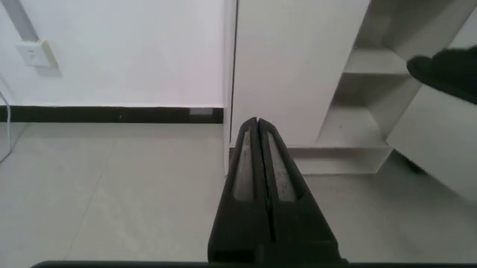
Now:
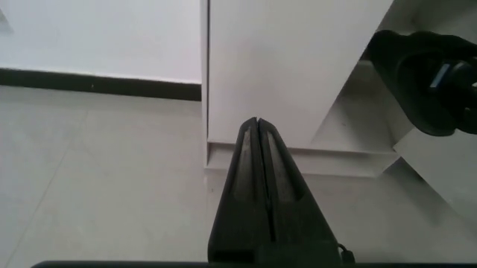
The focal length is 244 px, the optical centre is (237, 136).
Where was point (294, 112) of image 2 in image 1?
[301, 114]
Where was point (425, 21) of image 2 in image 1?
[390, 41]
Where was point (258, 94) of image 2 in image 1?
[273, 101]
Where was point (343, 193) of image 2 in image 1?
[349, 188]
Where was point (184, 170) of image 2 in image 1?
[209, 178]
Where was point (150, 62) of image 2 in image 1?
[173, 91]
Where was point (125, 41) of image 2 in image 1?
[154, 75]
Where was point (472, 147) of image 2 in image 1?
[442, 126]
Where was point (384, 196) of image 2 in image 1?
[384, 187]
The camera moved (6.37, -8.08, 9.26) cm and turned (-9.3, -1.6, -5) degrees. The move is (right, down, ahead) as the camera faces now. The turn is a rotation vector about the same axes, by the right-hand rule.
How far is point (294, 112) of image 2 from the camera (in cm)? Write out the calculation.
Same point in image 1: (301, 114)
Lens distortion: small
Corrected for the turn = (301, 114) rotated by (9.3, 1.6, 5) degrees = (314, 79)
Disparity in y = 79 − 112 = -33 px
Pixels from centre = 79 − 136 = -57 px
Depth = (focal length × move down − pixels from centre × move ahead) / disparity = (244 × (-8.08) − (-57) × 9.26) / (-33) = (-1971.52 − (-527.82)) / (-33) = -1443.7 / (-33) = 43.7 cm
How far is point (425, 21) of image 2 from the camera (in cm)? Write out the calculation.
Same point in image 1: (390, 41)
Lens distortion: small
Corrected for the turn = (390, 41) rotated by (9.3, 1.6, 5) degrees = (423, 5)
Disparity in y = 5 − 21 = -16 px
Pixels from centre = 5 − 136 = -131 px
Depth = (focal length × move down − pixels from centre × move ahead) / disparity = (244 × (-8.08) − (-131) × 9.26) / (-16) = (-1971.52 − (-1213.06)) / (-16) = -758.46 / (-16) = 47.4 cm
